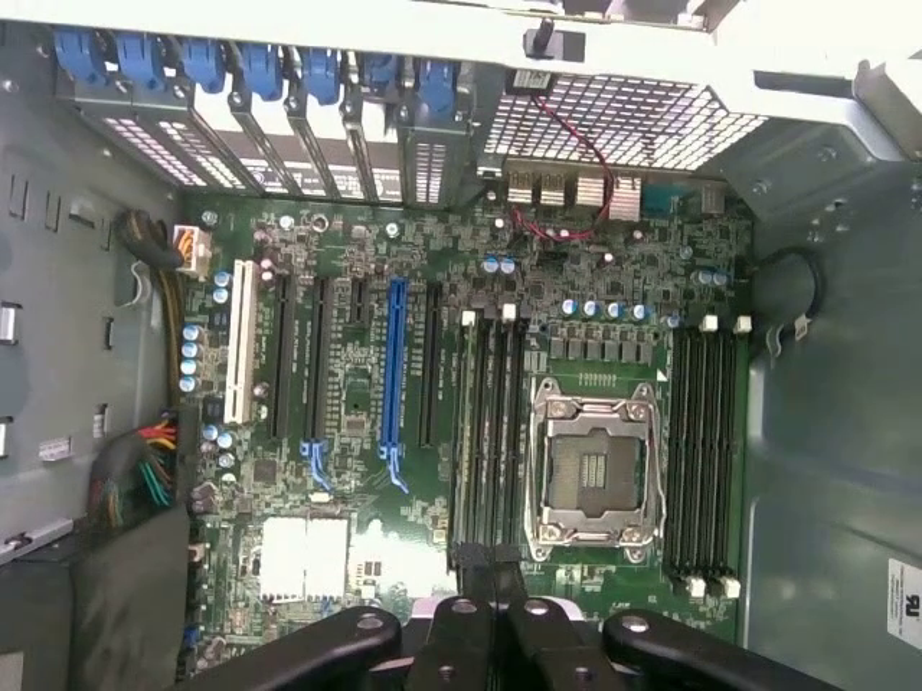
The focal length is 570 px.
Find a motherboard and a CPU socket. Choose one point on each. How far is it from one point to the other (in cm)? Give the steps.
Motherboard: pixel (418, 385), depth ≈ 31.6 cm
CPU socket: pixel (594, 488), depth ≈ 32.0 cm
Offset across the image ≈ 11.5 cm
Depth offset = 32.0 - 31.6 = 0.4 cm
Straight-line distance = √(offset across the image² + depth offset²) = √(11.5² + 0.4²) = 11.5 cm
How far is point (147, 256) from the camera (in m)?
0.251
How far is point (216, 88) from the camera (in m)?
0.201
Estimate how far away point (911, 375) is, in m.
0.221
